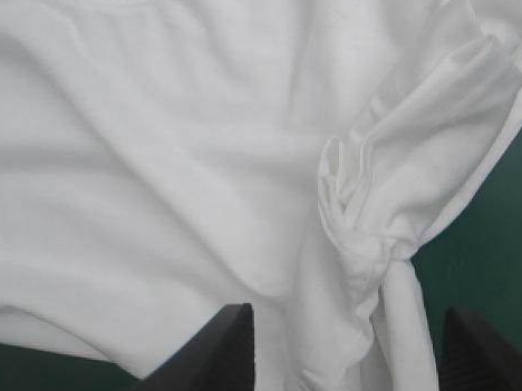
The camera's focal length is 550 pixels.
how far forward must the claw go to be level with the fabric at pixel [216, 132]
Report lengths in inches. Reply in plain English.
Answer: Counting only the direction the gripper points, the fabric at pixel [216, 132] is ahead of the jaw tips by 6 in.
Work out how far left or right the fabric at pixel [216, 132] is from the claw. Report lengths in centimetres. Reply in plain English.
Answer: In the left-right direction, the fabric at pixel [216, 132] is displaced from the claw by 6 cm to the left.
